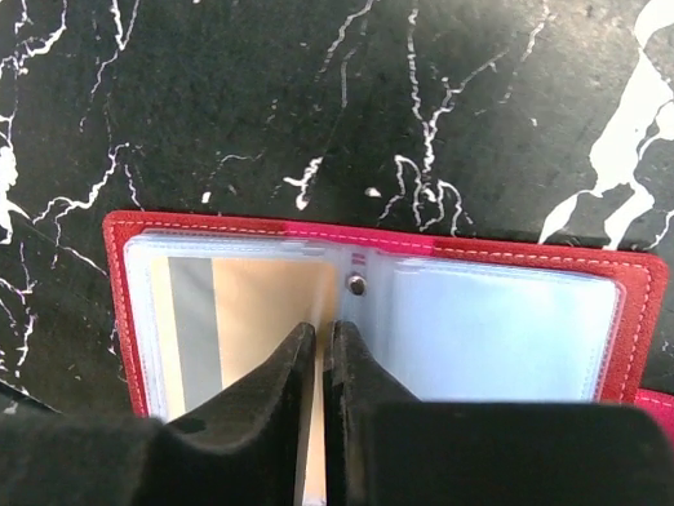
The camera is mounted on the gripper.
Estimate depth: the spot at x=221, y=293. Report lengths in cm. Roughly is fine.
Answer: 15 cm.
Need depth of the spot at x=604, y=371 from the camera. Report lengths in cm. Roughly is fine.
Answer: 13 cm.
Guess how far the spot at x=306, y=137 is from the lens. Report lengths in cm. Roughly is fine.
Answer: 14 cm.
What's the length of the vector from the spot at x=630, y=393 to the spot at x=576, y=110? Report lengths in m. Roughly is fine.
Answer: 0.08 m.
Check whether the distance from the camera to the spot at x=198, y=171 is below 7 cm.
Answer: No.
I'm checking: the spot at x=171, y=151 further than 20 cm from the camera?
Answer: No.
